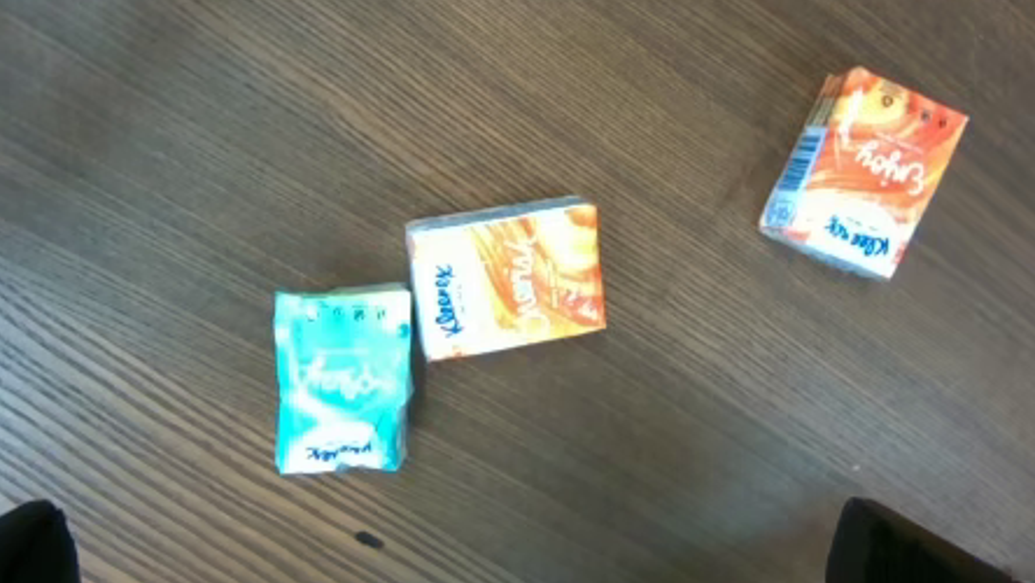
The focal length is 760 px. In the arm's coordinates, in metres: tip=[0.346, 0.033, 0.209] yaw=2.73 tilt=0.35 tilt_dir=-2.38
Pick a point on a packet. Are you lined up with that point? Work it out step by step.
Packet: at (346, 327)
Where the gripper would land: (381, 297)
Gap right in the picture: about -0.013 m
Gap up in the picture: about -0.011 m
Picture right, in the arm's axes = (cos(yaw), sin(yaw)) = (cos(2.73), sin(2.73)) = (-0.916, 0.400)
Picture up, in the arm's axes = (-sin(yaw), cos(yaw)) = (-0.400, -0.916)
Move = gap right * picture right + gap up * picture up = -0.013 * (-0.916, 0.400) + (-0.011) * (-0.400, -0.916) = (0.016, 0.005) m
New position = tip + move = (0.346, 0.033) + (0.016, 0.005) = (0.362, 0.038) m
Distance to move = sqrt(0.016^2 + 0.005^2) = 0.017 m
Lined up (within 0.02 m)? 0.017 < 0.02, so yes
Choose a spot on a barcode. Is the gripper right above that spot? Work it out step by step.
Barcode: at (807, 148)
Where the gripper would land: (381, 297)
Gap right in the picture: about 0.176 m
Gap up in the picture: about 0.057 m
Picture right, in the arm's axes = (cos(yaw), sin(yaw)) = (cos(2.73), sin(2.73)) = (-0.916, 0.400)
Picture up, in the arm's axes = (-sin(yaw), cos(yaw)) = (-0.400, -0.916)
Move = gap right * picture right + gap up * picture up = 0.176 * (-0.916, 0.400) + 0.057 * (-0.400, -0.916) = (-0.184, 0.018) m
New position = tip + move = (0.346, 0.033) + (-0.184, 0.018) = (0.162, 0.051) m
Distance to move = sqrt((-0.184)^2 + 0.018^2) = 0.185 m
Lined up (within 0.02 m)? 0.185 >= 0.02, so no
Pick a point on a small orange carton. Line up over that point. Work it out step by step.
Small orange carton: at (868, 159)
Where the gripper would land: (381, 297)
Gap right in the picture: about 0.192 m
Gap up in the picture: about 0.052 m
Picture right, in the arm's axes = (cos(yaw), sin(yaw)) = (cos(2.73), sin(2.73)) = (-0.916, 0.400)
Picture up, in the arm's axes = (-sin(yaw), cos(yaw)) = (-0.400, -0.916)
Move = gap right * picture right + gap up * picture up = 0.192 * (-0.916, 0.400) + 0.052 * (-0.400, -0.916) = (-0.197, 0.029) m
New position = tip + move = (0.346, 0.033) + (-0.197, 0.029) = (0.149, 0.062) m
Distance to move = sqrt((-0.197)^2 + 0.029^2) = 0.199 m
Lined up before moving (within 0.02 m)? 0.199 >= 0.02, so no
